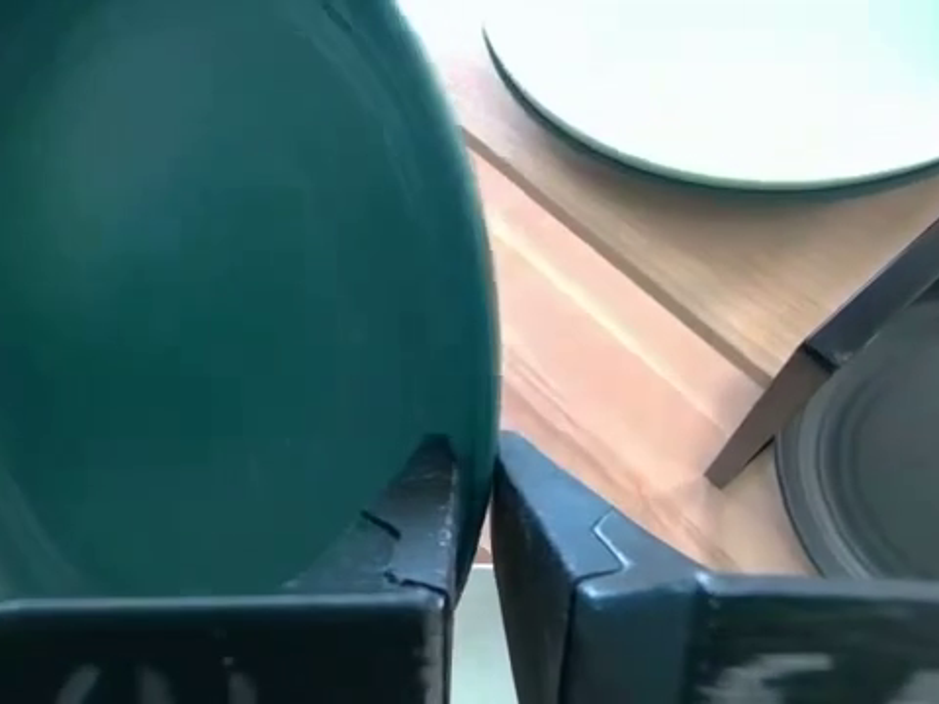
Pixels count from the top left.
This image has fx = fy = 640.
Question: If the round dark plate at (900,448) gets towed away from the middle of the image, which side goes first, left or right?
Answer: right

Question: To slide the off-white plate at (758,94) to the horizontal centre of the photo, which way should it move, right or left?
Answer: left

